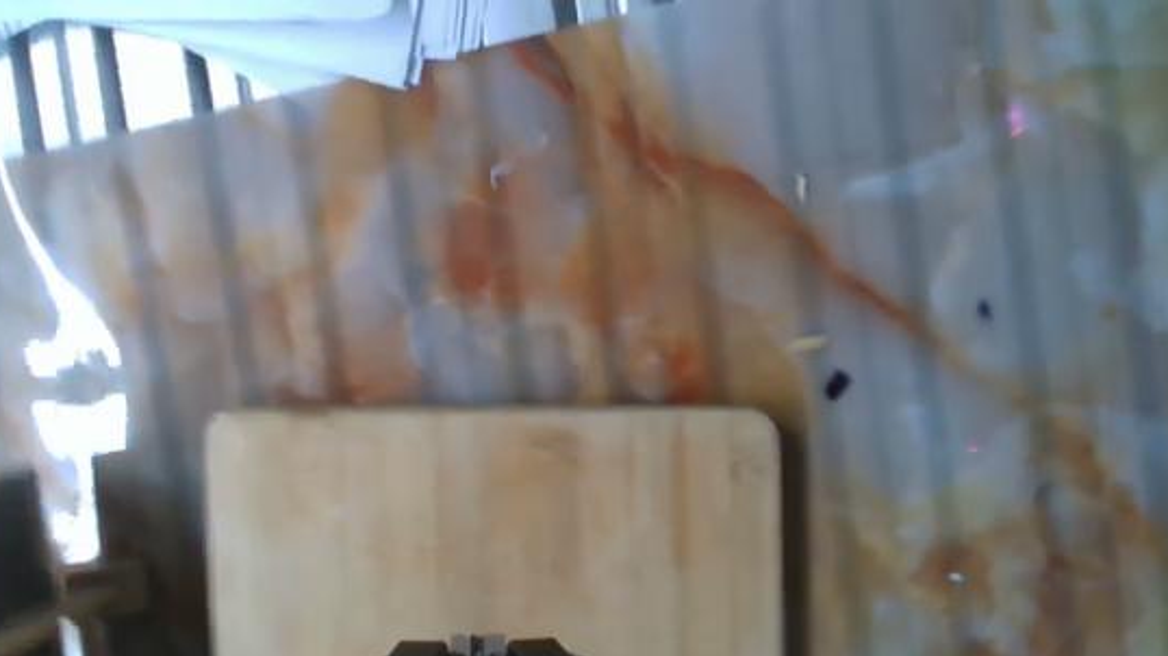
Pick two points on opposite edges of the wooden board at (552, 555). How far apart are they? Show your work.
Actual span ~ 23.4 cm
Edge pixels: (211, 563), (779, 550)
Apparent span = sqrt((779 - 211)**2 + (563 - 550)**2) = 568 px
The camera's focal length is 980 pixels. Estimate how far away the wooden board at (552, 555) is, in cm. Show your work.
Distance from the camera = focal length * actual span / apparent span = 980 * 23.4 / 568 = 40.4 cm
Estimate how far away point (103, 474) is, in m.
0.44
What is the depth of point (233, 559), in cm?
41.4
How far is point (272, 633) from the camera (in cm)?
41.3
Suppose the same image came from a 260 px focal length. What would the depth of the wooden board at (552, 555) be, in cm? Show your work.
Distance from the camera = focal length * actual span / apparent span = 260 * 23.4 / 568 = 10.7 cm
